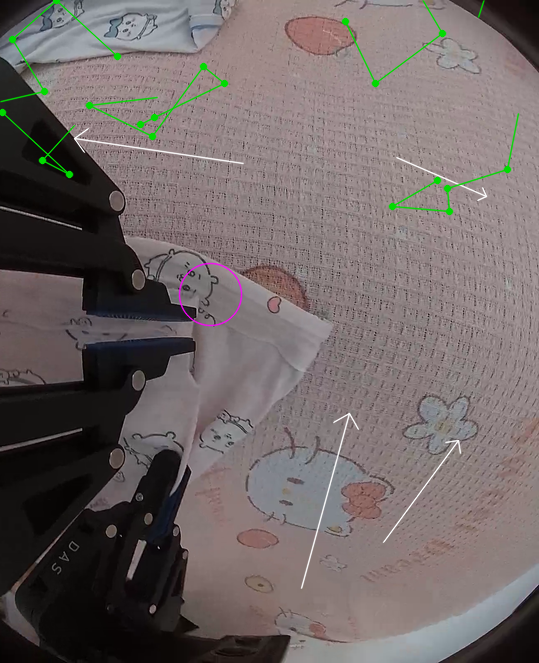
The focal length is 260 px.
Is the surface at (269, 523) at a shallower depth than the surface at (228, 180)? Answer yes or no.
no
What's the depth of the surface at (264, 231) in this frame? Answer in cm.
about 16.2 centimeters
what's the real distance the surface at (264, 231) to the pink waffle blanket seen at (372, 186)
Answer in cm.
about 8.2 centimeters
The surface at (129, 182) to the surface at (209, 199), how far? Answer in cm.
about 5.6 centimeters
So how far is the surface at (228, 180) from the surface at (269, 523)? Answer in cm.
about 34.9 centimeters
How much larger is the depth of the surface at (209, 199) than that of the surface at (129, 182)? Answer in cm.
about 2.7 centimeters
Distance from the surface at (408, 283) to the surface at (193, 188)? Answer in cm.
about 15.0 centimeters
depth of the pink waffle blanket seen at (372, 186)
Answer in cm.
about 14.0 centimeters
